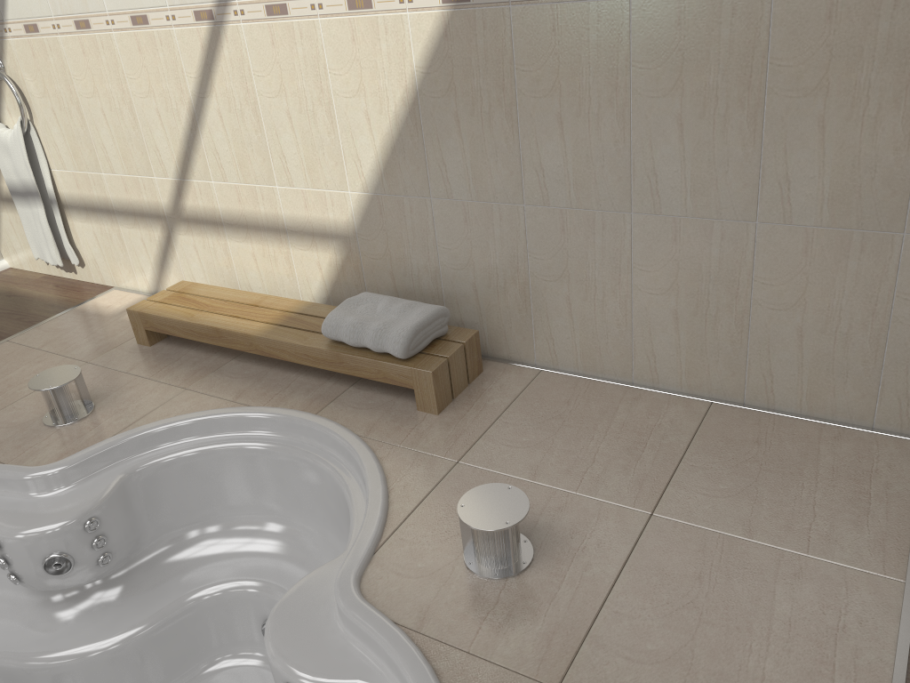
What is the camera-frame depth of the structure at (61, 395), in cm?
239.4
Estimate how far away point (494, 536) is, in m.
1.580
